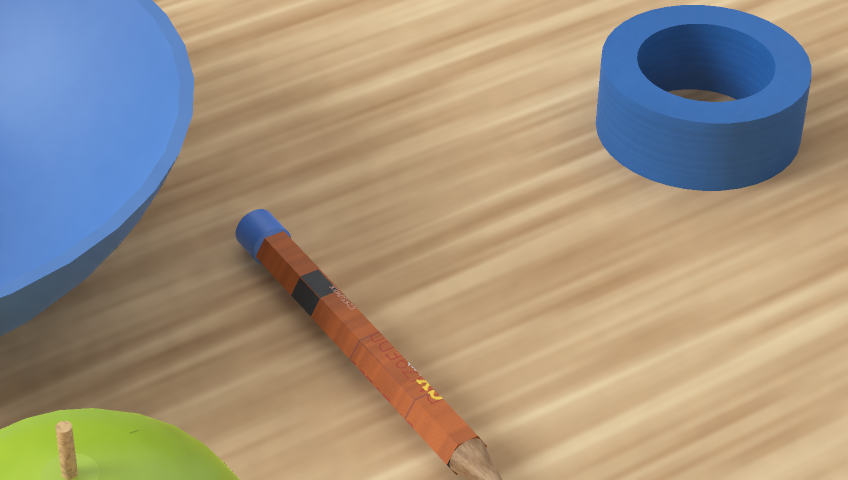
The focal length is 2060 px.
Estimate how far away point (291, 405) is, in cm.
41.4
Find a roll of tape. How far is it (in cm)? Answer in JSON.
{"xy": [702, 129], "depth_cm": 46.0}
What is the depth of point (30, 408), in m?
0.412
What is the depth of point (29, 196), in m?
0.457
